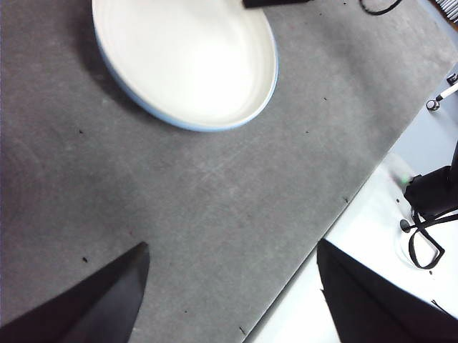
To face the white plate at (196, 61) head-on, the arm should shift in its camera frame up.
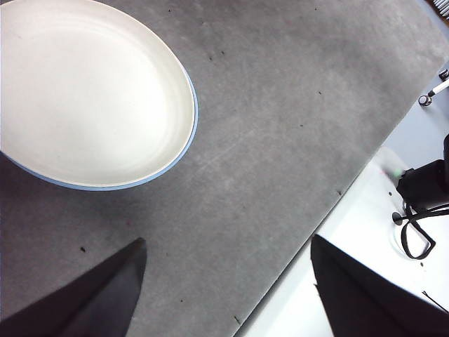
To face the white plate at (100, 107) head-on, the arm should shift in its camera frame up.
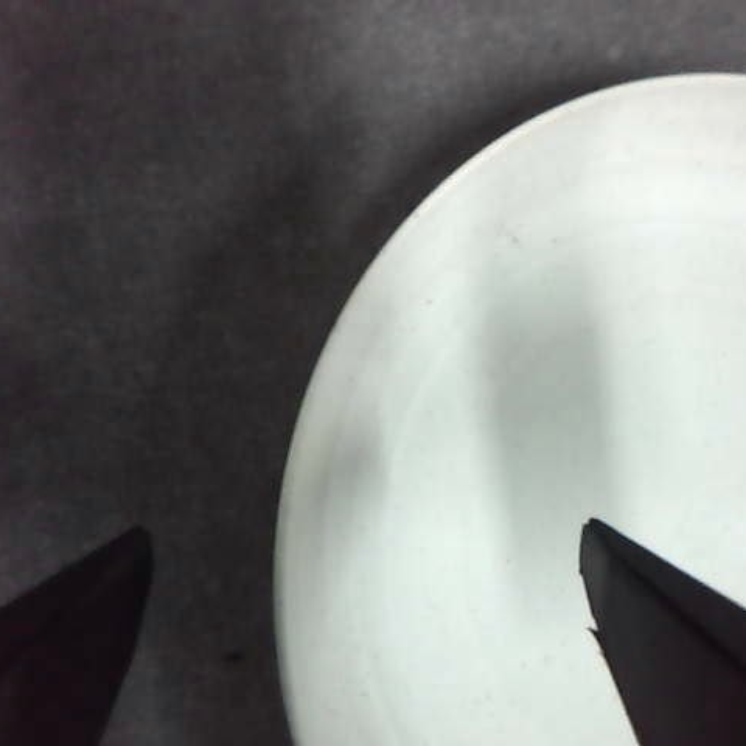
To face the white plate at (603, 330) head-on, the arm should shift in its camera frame up.
